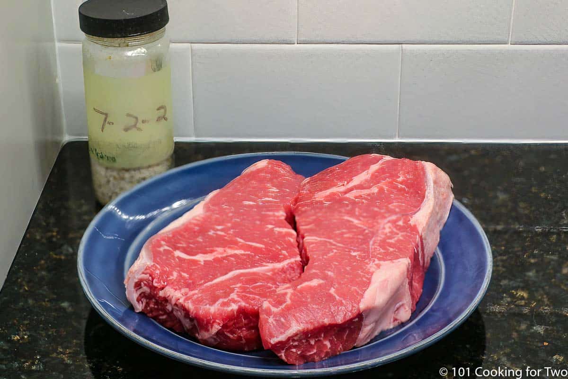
grip width for the raw steak at pixel [358, 254]:
0.096 m
depth reading for the raw steak at pixel [358, 254]:
0.719 m
